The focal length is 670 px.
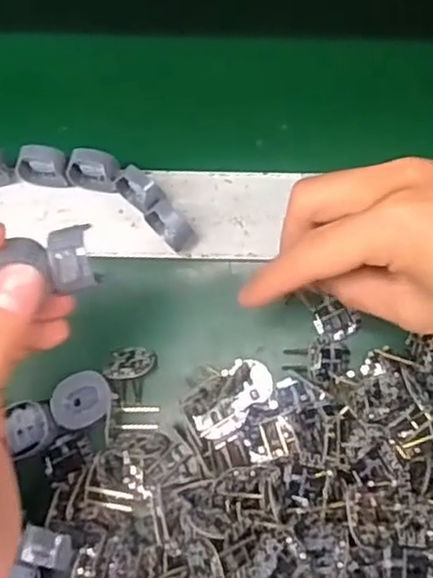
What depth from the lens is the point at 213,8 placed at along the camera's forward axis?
0.949 m

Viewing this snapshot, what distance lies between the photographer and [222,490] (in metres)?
0.323

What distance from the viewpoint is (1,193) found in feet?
1.266

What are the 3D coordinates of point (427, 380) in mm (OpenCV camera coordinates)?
(104, 44, 330)

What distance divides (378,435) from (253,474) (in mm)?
60

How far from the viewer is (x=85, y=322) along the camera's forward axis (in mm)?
374

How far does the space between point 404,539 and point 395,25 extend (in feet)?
2.280

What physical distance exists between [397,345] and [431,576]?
4.03 inches

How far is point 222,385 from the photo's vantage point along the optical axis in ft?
1.096

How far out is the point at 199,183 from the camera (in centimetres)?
37.5

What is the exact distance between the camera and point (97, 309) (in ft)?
1.227

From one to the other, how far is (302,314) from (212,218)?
0.072 meters

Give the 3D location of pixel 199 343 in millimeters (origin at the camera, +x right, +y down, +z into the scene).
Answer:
(-8, 27, 366)

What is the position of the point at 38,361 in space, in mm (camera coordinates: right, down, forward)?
(-89, 34, 369)

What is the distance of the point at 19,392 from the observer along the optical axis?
366mm

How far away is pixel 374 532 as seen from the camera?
30.3cm
